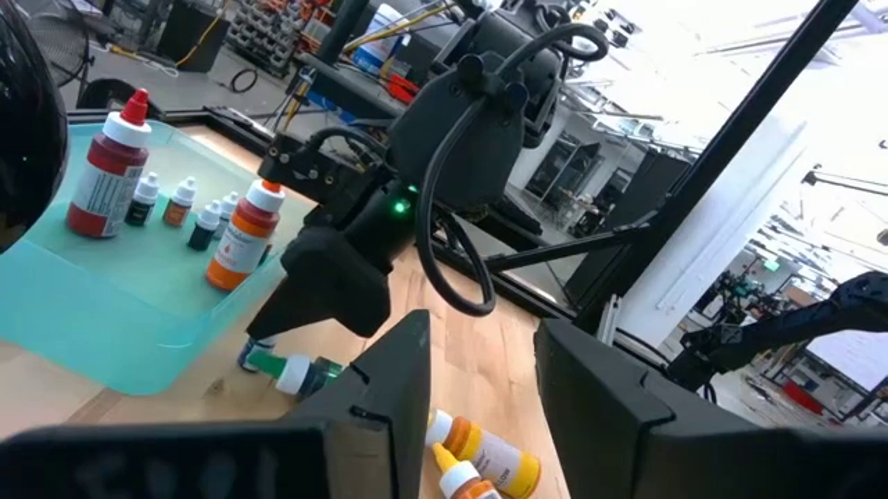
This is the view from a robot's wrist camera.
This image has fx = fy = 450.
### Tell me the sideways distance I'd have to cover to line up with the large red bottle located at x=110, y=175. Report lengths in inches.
Roughly 10.7 inches to the left for the large red bottle located at x=110, y=175.

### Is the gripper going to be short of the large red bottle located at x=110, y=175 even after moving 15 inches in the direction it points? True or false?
false

